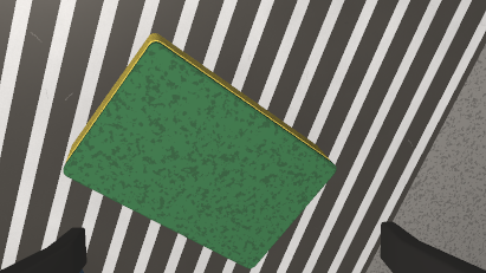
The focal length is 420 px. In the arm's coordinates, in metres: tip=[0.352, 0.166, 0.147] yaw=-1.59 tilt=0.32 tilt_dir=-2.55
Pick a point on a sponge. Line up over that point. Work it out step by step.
Sponge: at (198, 155)
Going straight down, the gripper lands at: (211, 173)
Error right in the image ≈ -0.006 m
Error up in the image ≈ 0.010 m
Image right, in the arm's axes = (cos(yaw), sin(yaw)) = (cos(-1.59), sin(-1.59)) = (-0.019, -1.000)
Image up, in the arm's axes = (-sin(yaw), cos(yaw)) = (1.000, -0.019)
Move = error right * image right + error up * image up = -0.006 * (-0.019, -1.000) + 0.010 * (1.000, -0.019) = (0.010, 0.006) m
Target = tip + move = (0.352, 0.166) + (0.010, 0.006) = (0.362, 0.172) m
Length of the move = sqrt(0.010^2 + 0.006^2) = 0.012 m
Lined up already (within 0.02 m)? 0.012 < 0.02, so yes
